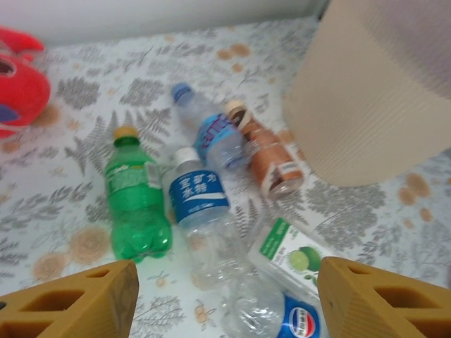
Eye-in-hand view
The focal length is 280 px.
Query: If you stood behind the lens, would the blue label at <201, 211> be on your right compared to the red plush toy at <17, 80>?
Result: Yes.
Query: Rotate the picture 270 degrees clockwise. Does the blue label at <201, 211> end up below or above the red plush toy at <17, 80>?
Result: Above.
